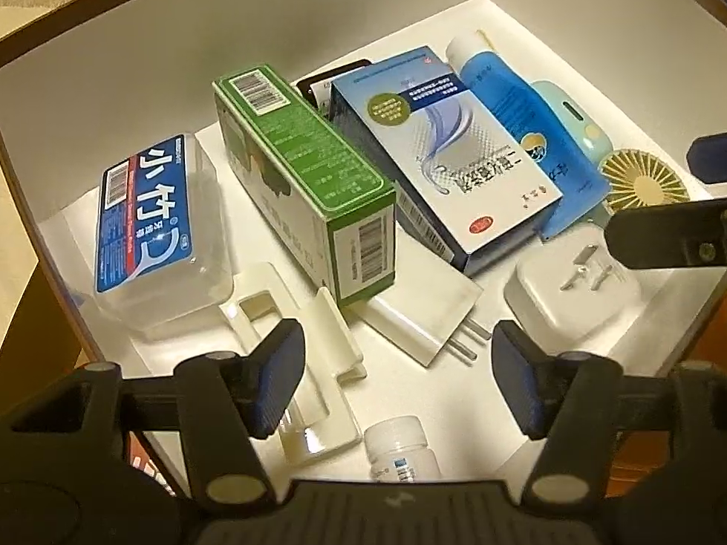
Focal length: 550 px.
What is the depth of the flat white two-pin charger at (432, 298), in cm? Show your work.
True size: about 4.4 cm
Endpoints: (397, 345), (454, 269)
Apparent size = sqrt((454 - 397)^2 + (345 - 269)^2) = 95 px
Distance from the camera = focal length * true size / apparent size = 550 * 4.4 / 95 = 25.5 cm
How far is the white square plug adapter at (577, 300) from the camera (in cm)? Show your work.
True size: about 4.8 cm
Endpoints: (541, 246), (598, 332)
Apparent size = sqrt((598 - 541)^2 + (332 - 246)^2) = 103 px
Distance from the camera = focal length * true size / apparent size = 550 * 4.8 / 103 = 25.6 cm
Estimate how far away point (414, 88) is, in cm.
28.8
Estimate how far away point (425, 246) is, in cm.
25.7
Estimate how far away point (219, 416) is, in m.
0.078
